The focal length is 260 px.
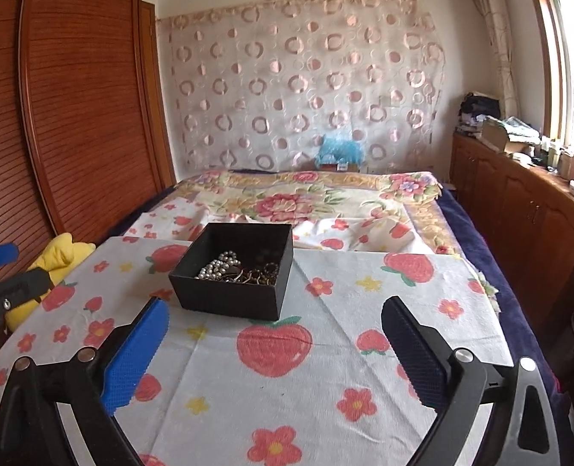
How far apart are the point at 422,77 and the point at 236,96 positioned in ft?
4.983

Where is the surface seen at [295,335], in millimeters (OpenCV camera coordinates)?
(10, 111, 271)

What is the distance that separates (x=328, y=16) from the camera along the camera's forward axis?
58.43 inches

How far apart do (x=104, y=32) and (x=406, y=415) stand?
1.514m

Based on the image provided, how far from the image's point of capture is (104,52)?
75.4cm

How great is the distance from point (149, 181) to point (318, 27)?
1.656 metres

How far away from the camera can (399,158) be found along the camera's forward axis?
195.1 centimetres

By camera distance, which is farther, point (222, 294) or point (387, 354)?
point (222, 294)

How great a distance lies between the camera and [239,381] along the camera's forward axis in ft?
0.732

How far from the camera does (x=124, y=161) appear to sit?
1.063 meters

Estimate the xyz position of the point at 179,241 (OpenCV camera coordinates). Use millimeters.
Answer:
(-195, 17, 452)

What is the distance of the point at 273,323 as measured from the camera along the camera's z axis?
0.288m

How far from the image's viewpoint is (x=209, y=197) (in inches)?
49.46

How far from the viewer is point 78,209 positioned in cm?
80.5

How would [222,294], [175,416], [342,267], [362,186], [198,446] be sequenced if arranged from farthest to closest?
1. [362,186]
2. [342,267]
3. [222,294]
4. [175,416]
5. [198,446]

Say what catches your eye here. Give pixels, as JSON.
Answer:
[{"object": "wooden wardrobe", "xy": [42, 109]}]

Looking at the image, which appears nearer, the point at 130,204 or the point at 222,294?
the point at 222,294

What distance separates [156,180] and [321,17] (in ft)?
5.550
